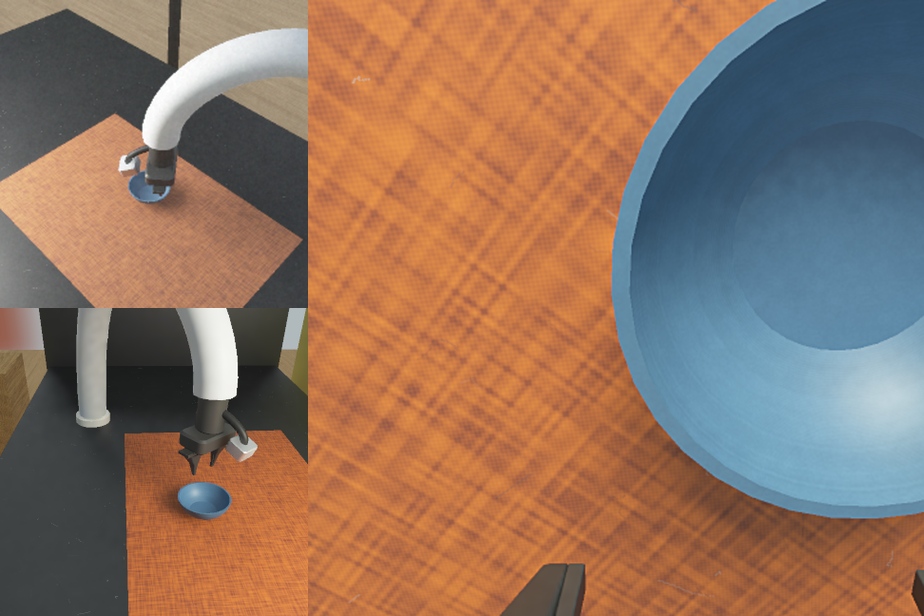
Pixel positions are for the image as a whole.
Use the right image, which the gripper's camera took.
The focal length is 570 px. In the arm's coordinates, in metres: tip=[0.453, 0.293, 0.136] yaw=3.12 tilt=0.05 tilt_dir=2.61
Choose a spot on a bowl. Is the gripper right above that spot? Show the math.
Bowl: at (900, 245)
Going straight down, the gripper lands at: (721, 419)
Offset right in the image ≈ 0.039 m
Offset up in the image ≈ 0.032 m
Image right, in the arm's axes = (cos(yaw), sin(yaw)) = (cos(3.12), sin(3.12)) = (-1.000, 0.022)
Image up, in the arm's axes = (-sin(yaw), cos(yaw)) = (-0.022, -1.000)
Move = offset right × image right + offset up × image up = 0.039 × (-1.000, 0.022) + 0.032 × (-0.022, -1.000) = (-0.040, -0.031) m
New position = tip + move = (0.453, 0.293) + (-0.040, -0.031) = (0.413, 0.262) m
Length of the move = √((-0.040)² + (-0.031)²) = 0.051 m
Lined up (within 0.02 m)? 0.051 ≥ 0.02, so no
